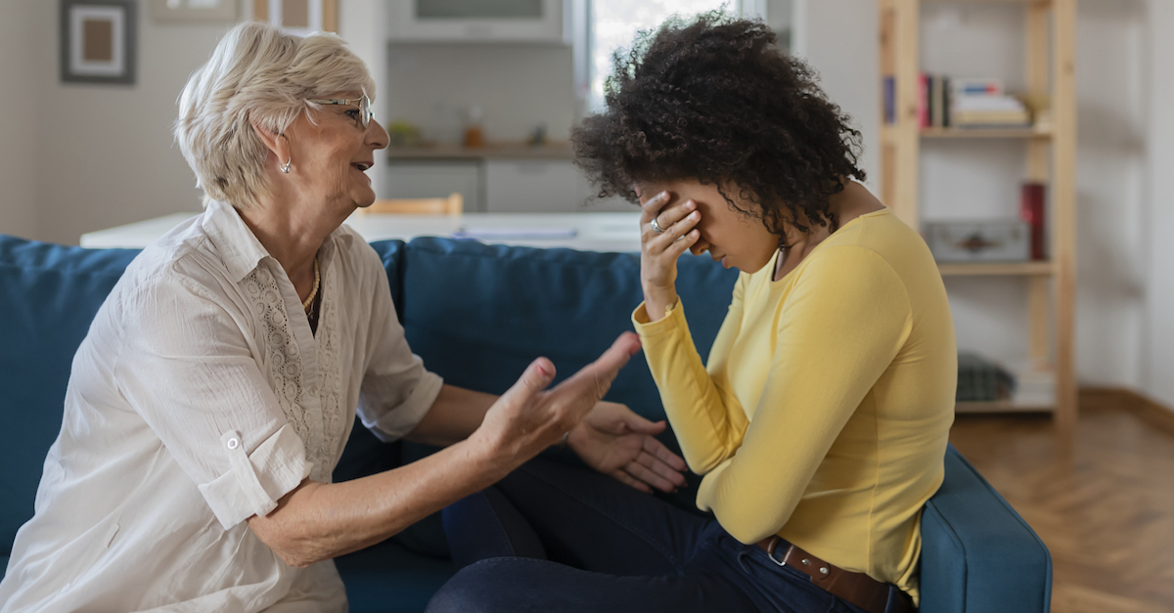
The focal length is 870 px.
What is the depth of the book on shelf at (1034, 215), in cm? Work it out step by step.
Endpoints: (1032, 180), (1032, 259)
Actual span ≈ 36.2 cm
Span in pixels = 259 - 180 = 79 px
Distance from the camera = focal length · actual span / span in pixels = 870 · 36.2 / 79 = 398.7 cm
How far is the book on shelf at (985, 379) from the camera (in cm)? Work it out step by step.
Endpoints: (957, 379), (1014, 379)
Actual span ≈ 25.9 cm
Span in pixels = 1014 - 957 = 57 px
Distance from the camera = focal length · actual span / span in pixels = 870 · 25.9 / 57 = 395.3 cm
